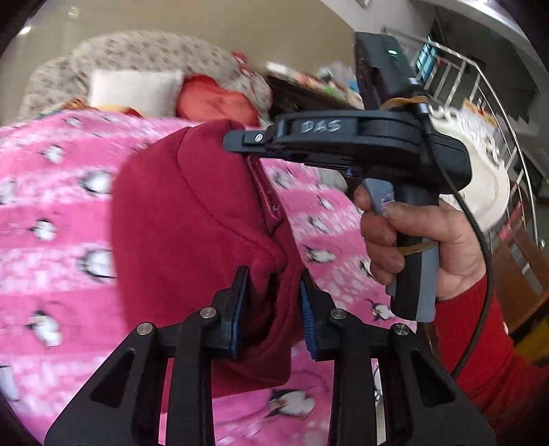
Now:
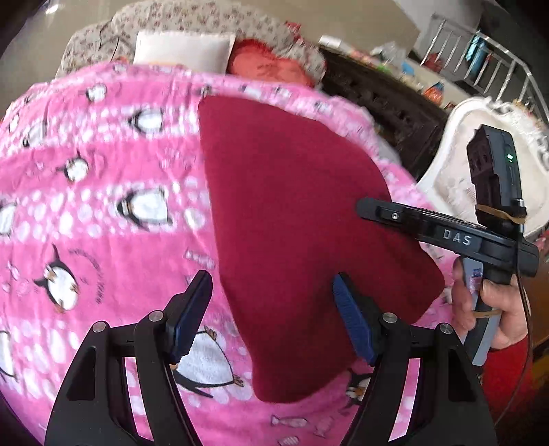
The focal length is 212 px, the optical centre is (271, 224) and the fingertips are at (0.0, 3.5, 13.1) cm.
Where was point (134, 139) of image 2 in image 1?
[87, 201]
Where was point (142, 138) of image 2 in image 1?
[93, 200]
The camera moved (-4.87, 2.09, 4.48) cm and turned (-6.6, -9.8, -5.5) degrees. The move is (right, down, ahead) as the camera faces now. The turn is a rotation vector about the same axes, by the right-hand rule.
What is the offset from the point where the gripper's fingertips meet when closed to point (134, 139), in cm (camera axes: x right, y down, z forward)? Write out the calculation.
Match in image 1: (87, 201)
Lens distortion: too large to triangulate
Depth by eye ~ 20.4 cm
Right of the camera ~ -16.9 cm
Down from the camera ~ -10.4 cm
Offset = (right, down, depth) - fingertips = (-16.9, -10.4, 20.4) - (0.0, 3.5, 13.1) = (-16.9, -13.9, 7.3) cm
Between the fingers? no
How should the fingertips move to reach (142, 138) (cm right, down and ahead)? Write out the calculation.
Match in image 1: (93, 200)
Lens distortion: too large to triangulate
Depth by eye ~ 20.9 cm
Right of the camera ~ -15.9 cm
Down from the camera ~ -10.6 cm
Offset = (right, down, depth) - fingertips = (-15.9, -10.6, 20.9) - (0.0, 3.5, 13.1) = (-15.9, -14.1, 7.8) cm
Between the fingers? no
